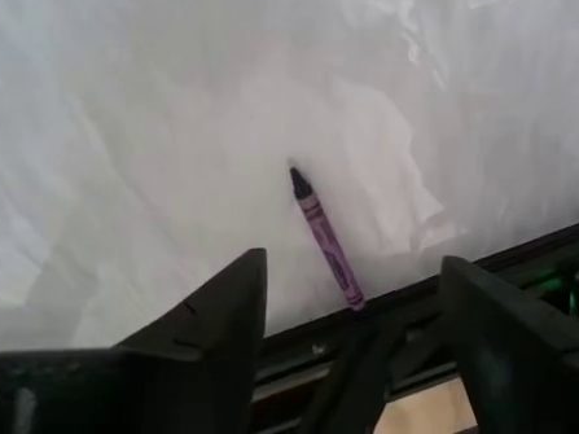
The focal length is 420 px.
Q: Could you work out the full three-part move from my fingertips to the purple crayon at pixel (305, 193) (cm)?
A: In the end effector's own frame, reaching the purple crayon takes a move of 1.4cm to the left, 0.1cm up and 6.0cm forward.
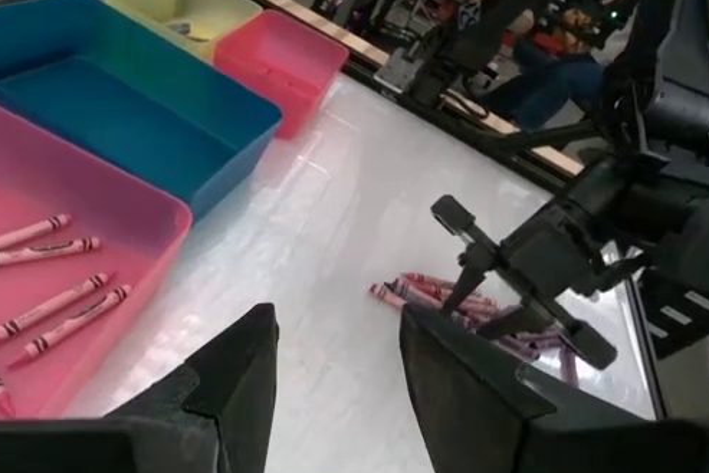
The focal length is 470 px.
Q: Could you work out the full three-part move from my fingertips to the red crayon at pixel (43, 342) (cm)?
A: In the end effector's own frame, reaching the red crayon at pixel (43, 342) takes a move of 16.7cm to the left, 9.9cm down and 15.2cm forward.
